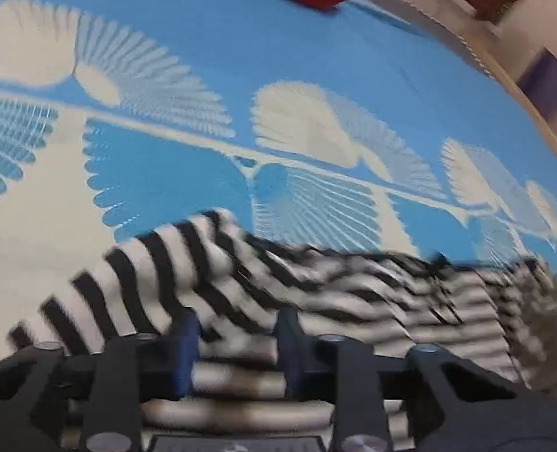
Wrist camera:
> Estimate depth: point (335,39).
I'd say 0.668 meters.
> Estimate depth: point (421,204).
I'd say 0.468 meters.
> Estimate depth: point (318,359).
I'd say 0.103 meters.
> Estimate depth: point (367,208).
I'd say 0.401 meters.
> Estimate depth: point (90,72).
I'd say 0.315 meters.
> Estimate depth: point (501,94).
I'd say 1.193 meters.
